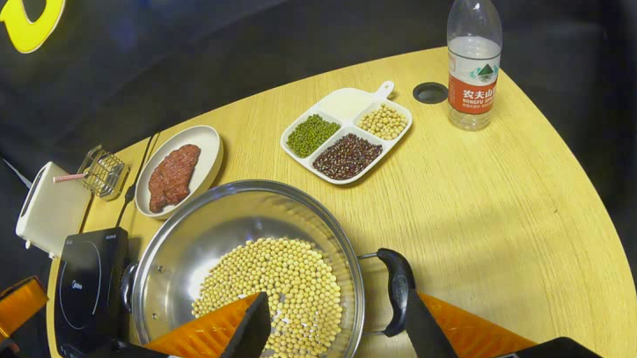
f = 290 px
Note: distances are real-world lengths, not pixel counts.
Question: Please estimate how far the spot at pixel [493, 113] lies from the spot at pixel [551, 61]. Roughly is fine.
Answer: 33 cm

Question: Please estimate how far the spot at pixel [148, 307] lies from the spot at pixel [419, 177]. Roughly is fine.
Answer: 38 cm

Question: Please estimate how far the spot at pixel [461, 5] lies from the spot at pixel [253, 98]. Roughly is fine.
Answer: 46 cm

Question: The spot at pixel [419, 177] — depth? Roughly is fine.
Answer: 32 cm

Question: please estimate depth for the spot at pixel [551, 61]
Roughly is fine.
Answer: 41 cm

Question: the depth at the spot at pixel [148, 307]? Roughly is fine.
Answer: 26 cm

